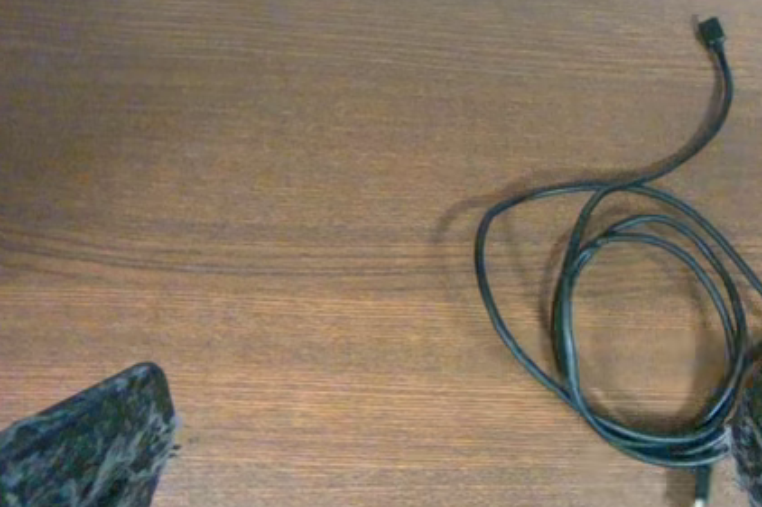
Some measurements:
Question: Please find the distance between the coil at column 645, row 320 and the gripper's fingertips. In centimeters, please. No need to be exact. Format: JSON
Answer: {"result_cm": 30}

